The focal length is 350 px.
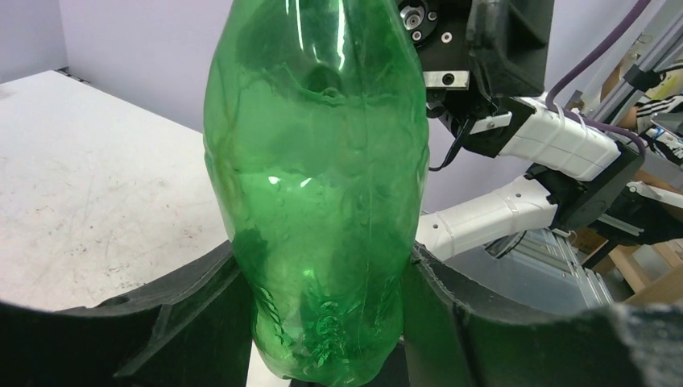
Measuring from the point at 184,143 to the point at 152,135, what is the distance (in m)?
0.062

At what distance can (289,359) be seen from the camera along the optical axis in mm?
105

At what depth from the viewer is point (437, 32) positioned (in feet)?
0.638

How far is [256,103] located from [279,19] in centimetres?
1.7

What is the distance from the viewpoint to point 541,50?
0.154 m

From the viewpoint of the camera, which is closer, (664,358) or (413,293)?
(664,358)

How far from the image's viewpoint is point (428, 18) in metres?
0.194

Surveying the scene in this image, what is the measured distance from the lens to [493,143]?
30.6cm

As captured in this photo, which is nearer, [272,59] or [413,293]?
[272,59]

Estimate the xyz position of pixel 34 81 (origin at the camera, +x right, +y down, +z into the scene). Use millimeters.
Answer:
(-609, -233, 687)

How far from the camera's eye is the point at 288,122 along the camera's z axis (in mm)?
75

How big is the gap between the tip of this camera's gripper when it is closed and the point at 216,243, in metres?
0.430

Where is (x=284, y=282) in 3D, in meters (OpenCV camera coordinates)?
(-0.015, 0.023, 0.093)

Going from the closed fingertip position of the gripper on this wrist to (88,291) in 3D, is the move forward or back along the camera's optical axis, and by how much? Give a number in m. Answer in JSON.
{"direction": "forward", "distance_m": 0.269}

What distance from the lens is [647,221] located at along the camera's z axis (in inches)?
43.99

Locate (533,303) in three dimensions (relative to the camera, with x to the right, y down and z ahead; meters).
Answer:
(0.380, 0.207, 0.677)

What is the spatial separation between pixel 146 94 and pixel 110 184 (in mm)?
312

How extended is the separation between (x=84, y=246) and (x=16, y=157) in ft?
0.707

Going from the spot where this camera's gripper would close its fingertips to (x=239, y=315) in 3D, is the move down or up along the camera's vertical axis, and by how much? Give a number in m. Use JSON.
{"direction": "down", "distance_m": 0.020}

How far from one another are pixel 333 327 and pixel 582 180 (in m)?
0.435

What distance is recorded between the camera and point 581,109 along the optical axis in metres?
0.630

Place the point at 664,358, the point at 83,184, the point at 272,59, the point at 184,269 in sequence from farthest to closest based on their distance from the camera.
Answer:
the point at 83,184, the point at 184,269, the point at 272,59, the point at 664,358

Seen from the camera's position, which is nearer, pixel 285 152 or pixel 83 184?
pixel 285 152

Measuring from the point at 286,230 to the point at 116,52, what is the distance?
33.80 inches

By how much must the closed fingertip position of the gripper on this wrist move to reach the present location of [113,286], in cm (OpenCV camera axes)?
(-27.9, 9.4, 28.3)

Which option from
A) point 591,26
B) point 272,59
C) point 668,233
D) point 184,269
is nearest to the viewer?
point 272,59

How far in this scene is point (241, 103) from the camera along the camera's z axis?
0.074 metres
